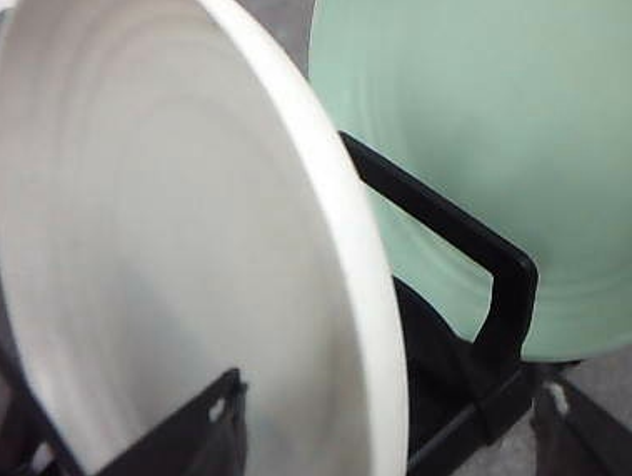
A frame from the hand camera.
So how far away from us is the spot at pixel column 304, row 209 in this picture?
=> Roughly 19.3 centimetres
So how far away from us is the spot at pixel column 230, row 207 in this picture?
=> Roughly 21.8 centimetres
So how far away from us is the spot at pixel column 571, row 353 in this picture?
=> Roughly 27.0 centimetres
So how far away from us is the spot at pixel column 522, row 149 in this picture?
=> Roughly 29.4 centimetres
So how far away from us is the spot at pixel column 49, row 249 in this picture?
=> Roughly 29.0 centimetres
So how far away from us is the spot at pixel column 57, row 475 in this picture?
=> Roughly 28.5 centimetres
